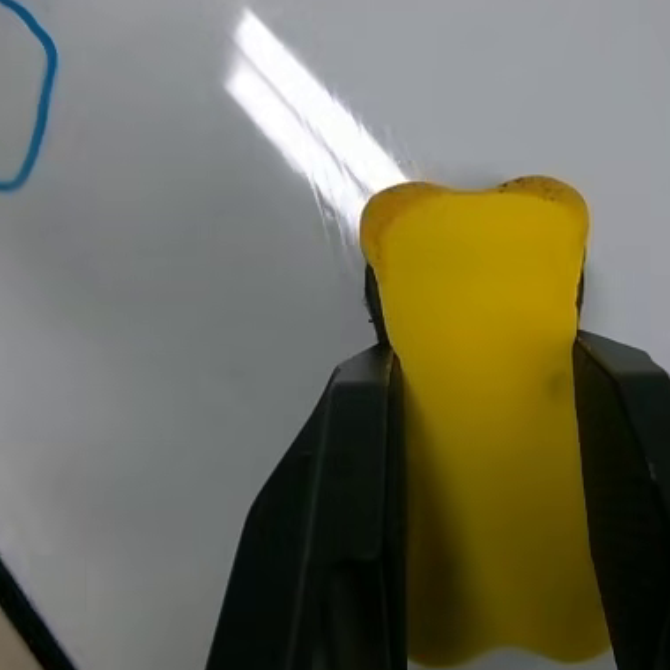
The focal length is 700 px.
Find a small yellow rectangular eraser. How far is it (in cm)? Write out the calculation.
Position in the image: (485, 409)
Opposite edges: (473, 191), (494, 647)
Size in pixels = √((494 − 473)² + (647 − 191)²) = 456 px
Real size ≈ 6.3 cm
Depth = focal length × real size / size in pixels = 700 × 6.3 / 456 = 9.7 cm
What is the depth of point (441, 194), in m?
0.101
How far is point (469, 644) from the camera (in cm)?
9.1
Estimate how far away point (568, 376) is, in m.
0.097
